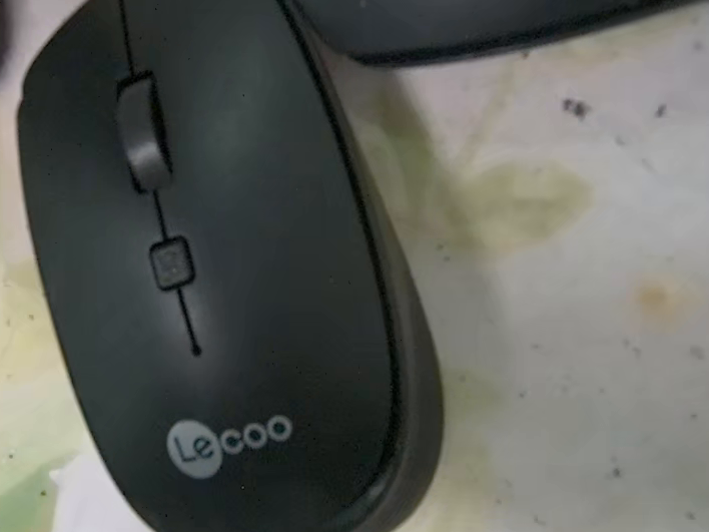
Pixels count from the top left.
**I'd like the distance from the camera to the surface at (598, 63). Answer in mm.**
~110 millimetres

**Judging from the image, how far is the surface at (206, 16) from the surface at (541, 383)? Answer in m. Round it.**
~0.08 metres

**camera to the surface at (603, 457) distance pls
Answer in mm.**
~127 millimetres

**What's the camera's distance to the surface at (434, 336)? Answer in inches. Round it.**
~5 inches

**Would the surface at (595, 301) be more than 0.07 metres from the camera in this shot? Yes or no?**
yes

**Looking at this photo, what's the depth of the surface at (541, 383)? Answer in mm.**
~125 millimetres

